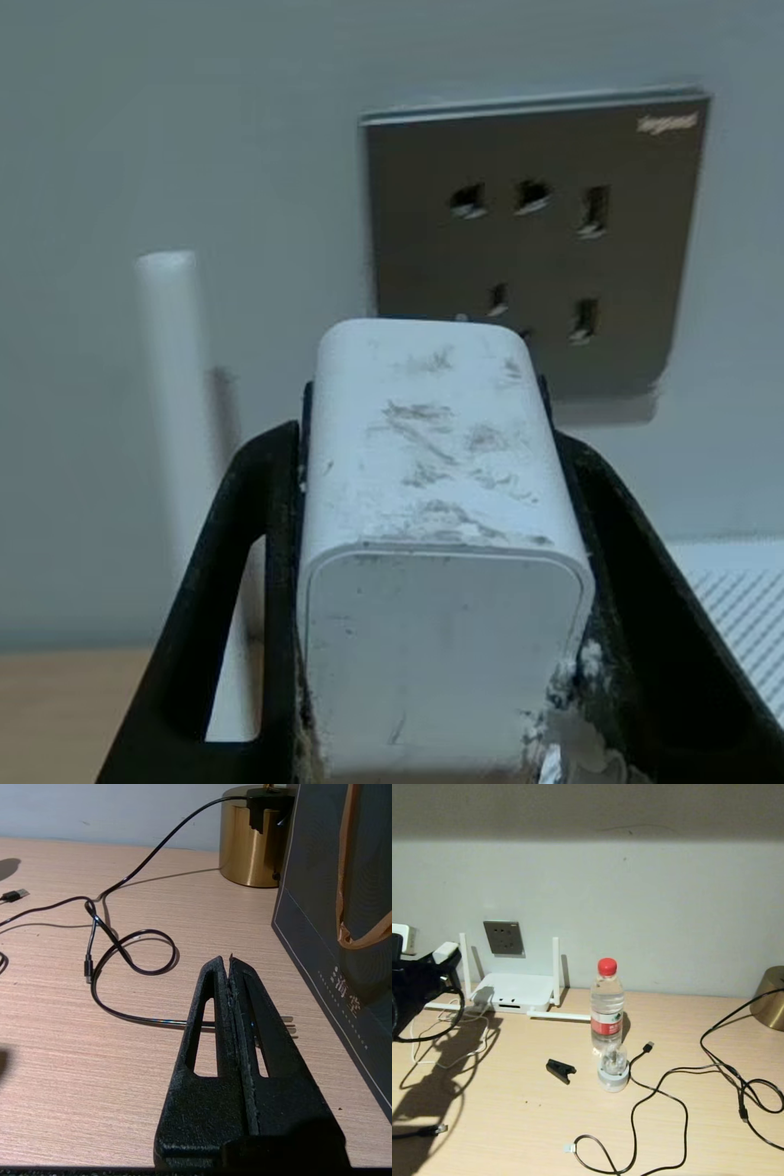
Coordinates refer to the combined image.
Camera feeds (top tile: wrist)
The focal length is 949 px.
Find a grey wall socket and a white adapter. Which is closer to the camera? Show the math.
Grey wall socket: pixel (537, 240), depth ≈ 24.4 cm
White adapter: pixel (435, 574), depth ≈ 8.8 cm
Depths: 8.8 < 24.4
Answer: white adapter
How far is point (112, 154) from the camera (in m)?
0.243
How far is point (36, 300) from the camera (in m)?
0.270
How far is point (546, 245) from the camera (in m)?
0.245
